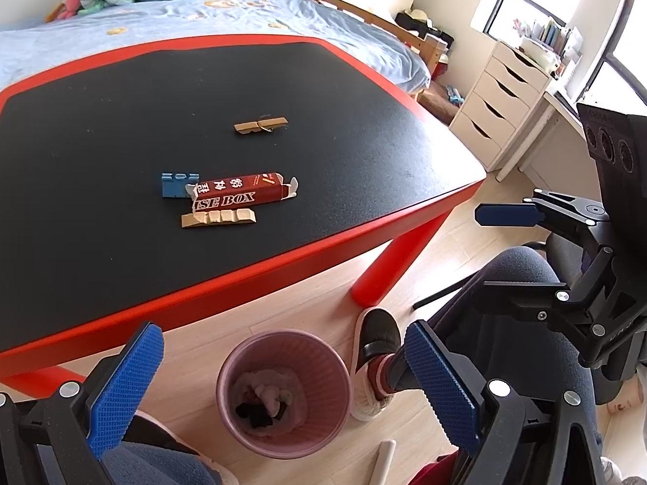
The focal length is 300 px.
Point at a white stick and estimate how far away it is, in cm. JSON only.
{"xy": [378, 473], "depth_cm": 49.0}
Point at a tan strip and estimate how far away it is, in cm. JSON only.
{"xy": [218, 218], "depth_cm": 23.3}
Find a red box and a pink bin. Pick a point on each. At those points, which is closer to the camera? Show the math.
Red box: pixel (239, 191), depth ≈ 24.1 cm
Pink bin: pixel (284, 393), depth ≈ 56.9 cm
Compare the depths: 24.1 < 56.9
Closer: red box
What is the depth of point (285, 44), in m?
0.518
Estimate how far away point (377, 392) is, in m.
0.532
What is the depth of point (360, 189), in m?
0.293
